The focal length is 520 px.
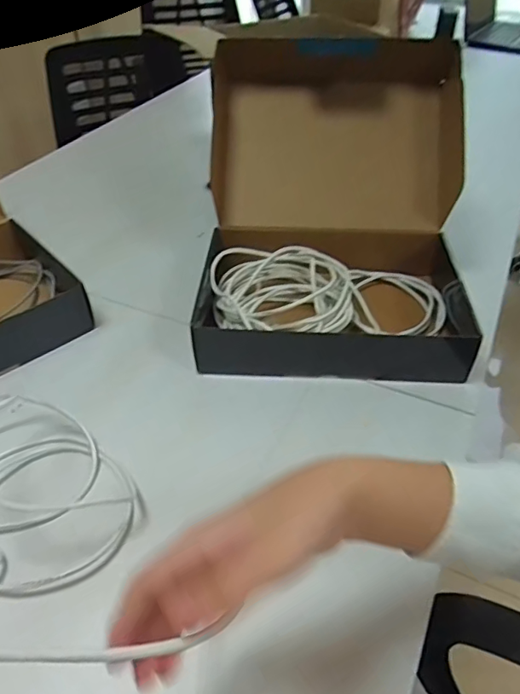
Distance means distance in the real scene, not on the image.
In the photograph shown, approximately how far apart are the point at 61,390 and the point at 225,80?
1.594 feet

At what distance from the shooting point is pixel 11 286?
809 millimetres

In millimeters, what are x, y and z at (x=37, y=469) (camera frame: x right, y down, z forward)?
(-238, 131, 558)

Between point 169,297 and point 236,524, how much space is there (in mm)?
553

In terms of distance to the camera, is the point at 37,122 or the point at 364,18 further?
the point at 37,122

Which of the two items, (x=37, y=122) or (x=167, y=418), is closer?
(x=167, y=418)

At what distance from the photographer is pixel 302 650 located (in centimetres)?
40.8

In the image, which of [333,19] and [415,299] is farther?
[333,19]

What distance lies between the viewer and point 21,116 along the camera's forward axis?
1.893 m

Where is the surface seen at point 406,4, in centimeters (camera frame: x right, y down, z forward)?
(48.0, -112.3, 170.5)

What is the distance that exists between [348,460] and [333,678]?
0.208 m

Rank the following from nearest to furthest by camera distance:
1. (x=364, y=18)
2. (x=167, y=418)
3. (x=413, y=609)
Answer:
(x=413, y=609)
(x=167, y=418)
(x=364, y=18)

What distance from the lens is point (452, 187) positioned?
73.1 cm

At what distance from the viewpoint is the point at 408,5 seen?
1.734m

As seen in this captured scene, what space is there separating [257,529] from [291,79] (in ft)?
2.333

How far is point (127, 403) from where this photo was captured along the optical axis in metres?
0.636

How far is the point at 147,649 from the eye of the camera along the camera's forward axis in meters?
0.244

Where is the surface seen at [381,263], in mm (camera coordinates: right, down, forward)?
(198, -137, 849)

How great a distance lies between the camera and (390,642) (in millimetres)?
422

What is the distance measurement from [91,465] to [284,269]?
0.409 meters

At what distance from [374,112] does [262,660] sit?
2.381 feet

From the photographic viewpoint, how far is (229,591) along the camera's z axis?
0.893 feet

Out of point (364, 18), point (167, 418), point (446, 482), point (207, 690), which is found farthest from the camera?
point (364, 18)
